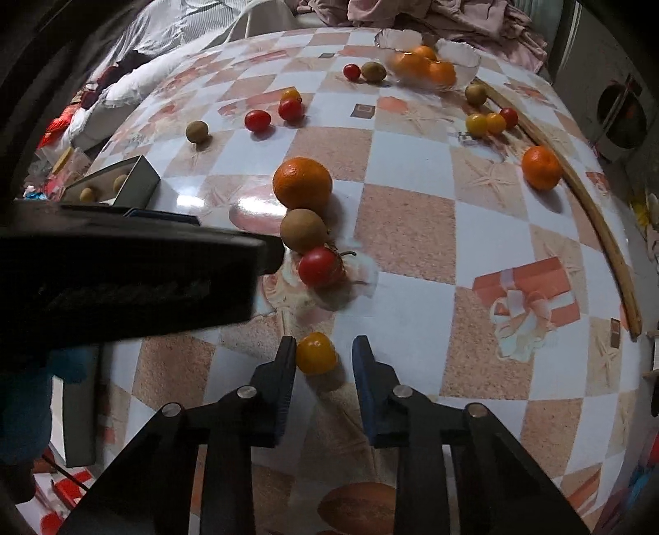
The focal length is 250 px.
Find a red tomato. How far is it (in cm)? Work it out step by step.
Position in the image: (320, 266)
Edge pixels: (300, 277), (340, 257)
Size in the image = √((340 − 300)² + (277 − 257)²) = 45 px
Actual size ≈ 2.3 cm
Distance = focal length × actual size ÷ size in the image = 250 × 2.3 ÷ 45 = 12.8 cm
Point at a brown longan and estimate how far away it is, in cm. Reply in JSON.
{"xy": [304, 229], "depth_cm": 13.4}
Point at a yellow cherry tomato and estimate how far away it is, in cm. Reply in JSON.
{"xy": [316, 353], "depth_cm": 11.7}
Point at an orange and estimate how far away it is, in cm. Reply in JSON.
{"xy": [303, 183], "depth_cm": 13.5}
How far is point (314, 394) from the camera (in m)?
0.125
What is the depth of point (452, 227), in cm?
14.7
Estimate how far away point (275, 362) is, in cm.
9.9
